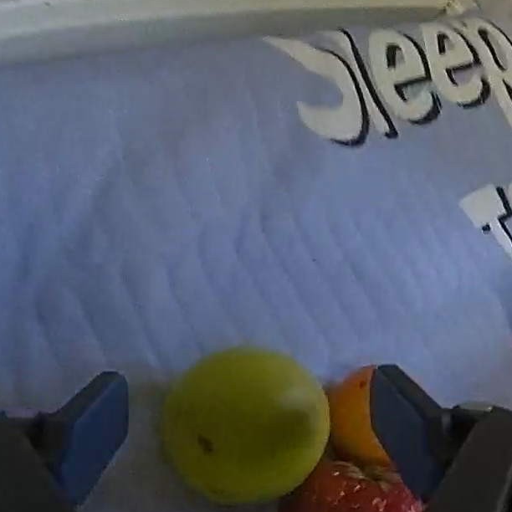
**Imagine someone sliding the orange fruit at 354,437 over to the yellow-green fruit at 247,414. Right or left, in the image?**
Left.

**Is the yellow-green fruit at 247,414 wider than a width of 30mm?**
Yes.

